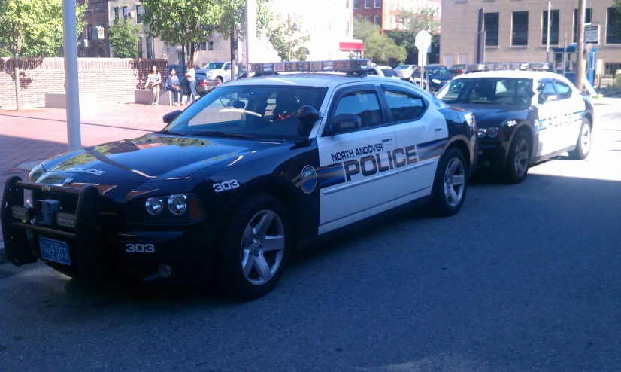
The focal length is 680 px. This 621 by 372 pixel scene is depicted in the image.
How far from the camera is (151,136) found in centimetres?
613

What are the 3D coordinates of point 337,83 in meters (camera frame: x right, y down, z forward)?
(0.25, -0.95, 6.29)

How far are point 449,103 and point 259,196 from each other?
21.4 ft

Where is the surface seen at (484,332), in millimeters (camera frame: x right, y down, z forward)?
(1154, 969, 4516)

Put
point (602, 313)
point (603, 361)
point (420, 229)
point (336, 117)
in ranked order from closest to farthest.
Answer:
point (603, 361)
point (602, 313)
point (336, 117)
point (420, 229)

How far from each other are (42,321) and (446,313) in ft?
9.34

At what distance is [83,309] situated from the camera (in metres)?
4.98

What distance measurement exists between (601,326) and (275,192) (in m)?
2.51

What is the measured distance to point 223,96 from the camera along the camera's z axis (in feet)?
21.2

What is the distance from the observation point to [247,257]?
5.01 metres

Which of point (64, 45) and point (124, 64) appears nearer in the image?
point (64, 45)

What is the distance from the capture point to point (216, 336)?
4.44 meters

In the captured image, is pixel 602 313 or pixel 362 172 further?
pixel 362 172

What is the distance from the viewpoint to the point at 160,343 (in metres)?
4.34

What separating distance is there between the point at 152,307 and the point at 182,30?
26.0 meters

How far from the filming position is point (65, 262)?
4.69m

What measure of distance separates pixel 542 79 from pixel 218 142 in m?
7.02

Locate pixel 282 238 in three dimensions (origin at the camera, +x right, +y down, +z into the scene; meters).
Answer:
(-0.22, 0.41, 5.30)

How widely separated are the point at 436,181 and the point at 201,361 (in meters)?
4.10

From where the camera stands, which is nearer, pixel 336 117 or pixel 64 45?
pixel 336 117

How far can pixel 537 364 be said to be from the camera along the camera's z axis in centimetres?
404

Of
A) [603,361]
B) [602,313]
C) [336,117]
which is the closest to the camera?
[603,361]

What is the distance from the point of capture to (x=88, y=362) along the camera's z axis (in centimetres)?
407
